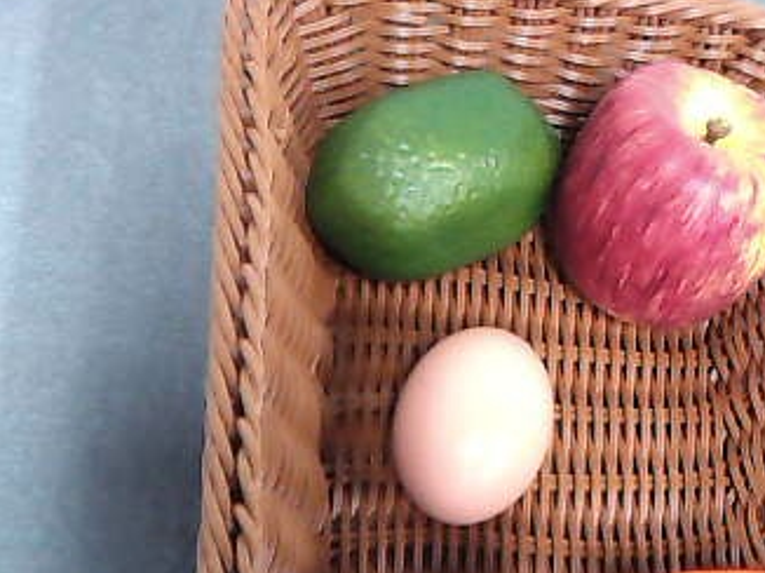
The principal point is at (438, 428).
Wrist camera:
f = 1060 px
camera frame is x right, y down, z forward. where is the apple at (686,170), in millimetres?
68, -71, 293

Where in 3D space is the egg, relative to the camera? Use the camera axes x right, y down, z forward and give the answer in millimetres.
9, -2, 284

